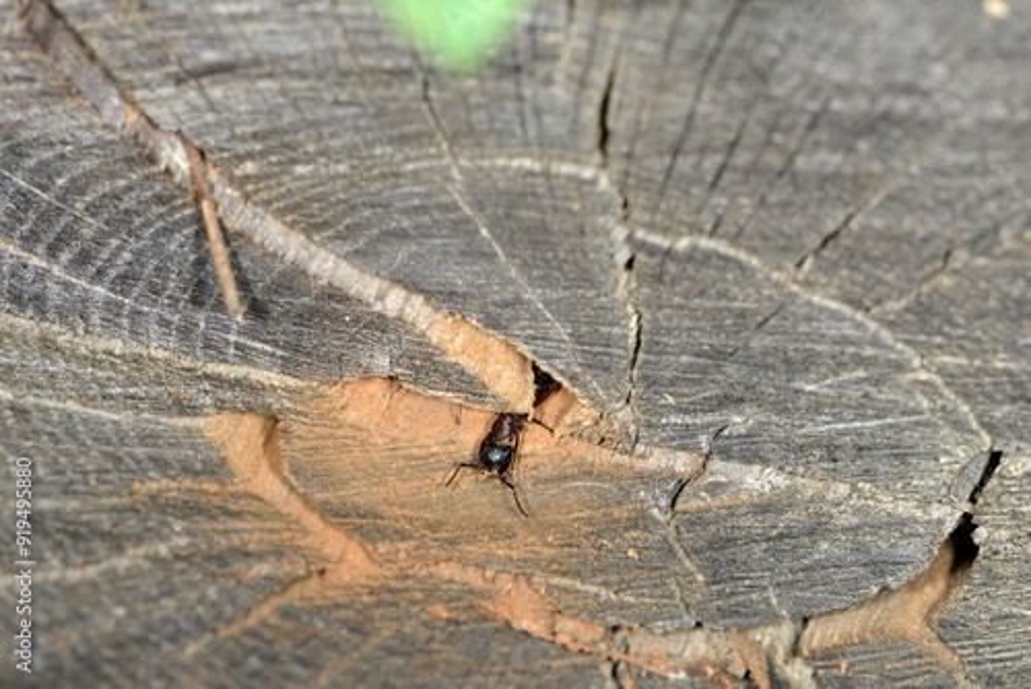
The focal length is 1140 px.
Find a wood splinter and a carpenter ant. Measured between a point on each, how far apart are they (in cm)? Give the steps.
Wood splinter: at (213, 232), depth ≈ 7.8 cm
Carpenter ant: at (508, 440), depth ≈ 8.9 cm
Difference across the image ≈ 2.5 cm
Depth difference = 8.9 − 7.8 = 1.1 cm
Straight-line distance = √(difference across the image² + depth difference²) = √(2.5² + 1.1²) = 2.7 cm
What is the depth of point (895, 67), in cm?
6.2
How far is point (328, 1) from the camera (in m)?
0.065
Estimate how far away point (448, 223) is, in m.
0.075
